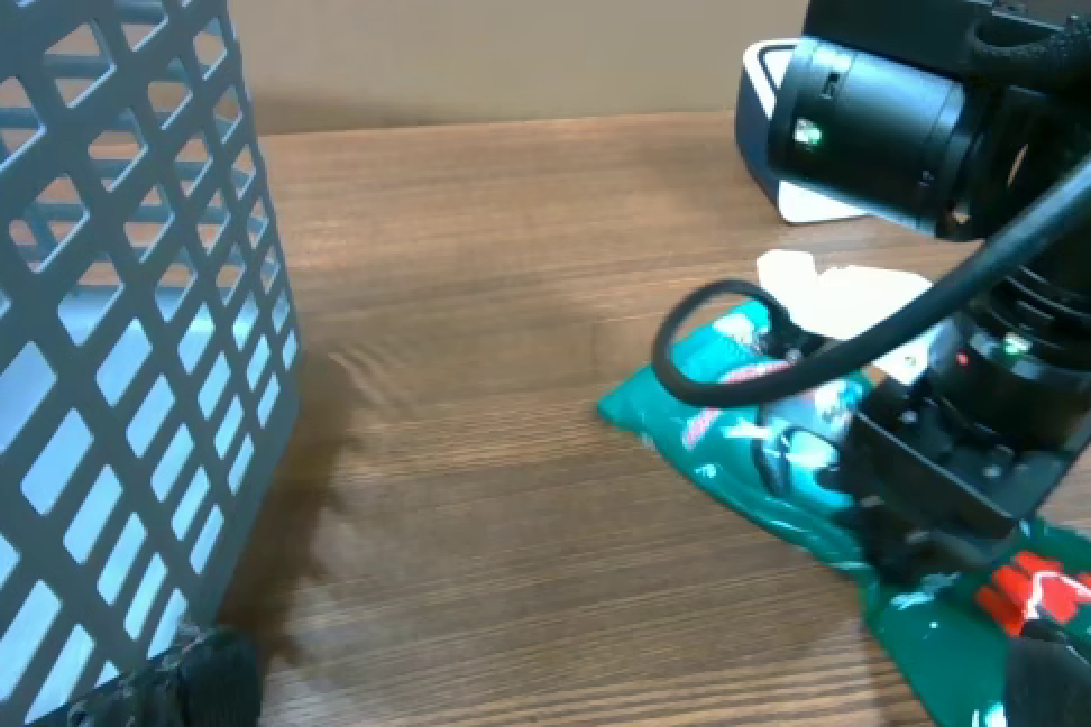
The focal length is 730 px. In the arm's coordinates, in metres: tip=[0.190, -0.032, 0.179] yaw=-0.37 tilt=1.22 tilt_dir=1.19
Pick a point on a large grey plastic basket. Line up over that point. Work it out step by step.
Large grey plastic basket: at (106, 335)
Spot straight below the gripper: below the image
Offset right in the image ~ -0.140 m
Offset up in the image ~ 0.104 m
Image right, in the arm's axes = (cos(yaw), sin(yaw)) = (cos(-0.37), sin(-0.37)) = (0.932, -0.362)
Image up, in the arm's axes = (-sin(yaw), cos(yaw)) = (0.362, 0.932)
Move = offset right * image right + offset up * image up = -0.140 * (0.932, -0.362) + 0.104 * (0.362, 0.932) = (-0.093, 0.148) m
Target = tip + move = (0.190, -0.032) + (-0.093, 0.148) = (0.097, 0.116) m
Distance to move = sqrt((-0.093)**2 + 0.148**2) = 0.175 m
Lined up before moving (within 0.02 m)? 0.175 >= 0.02, so no
